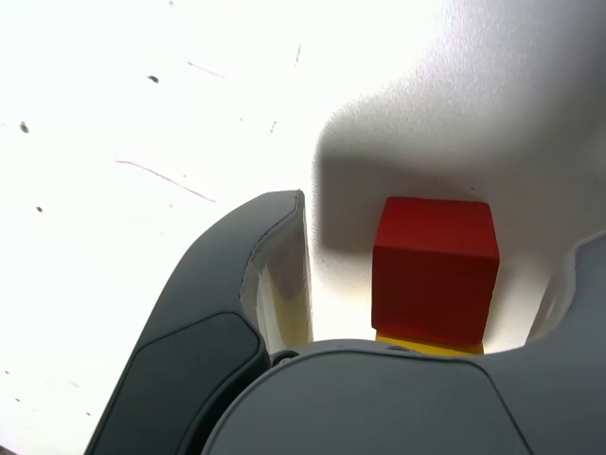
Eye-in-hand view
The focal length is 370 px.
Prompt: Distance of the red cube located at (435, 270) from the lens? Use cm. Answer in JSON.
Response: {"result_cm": 12.4}

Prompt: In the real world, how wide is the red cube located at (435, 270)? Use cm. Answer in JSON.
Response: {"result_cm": 4.0}

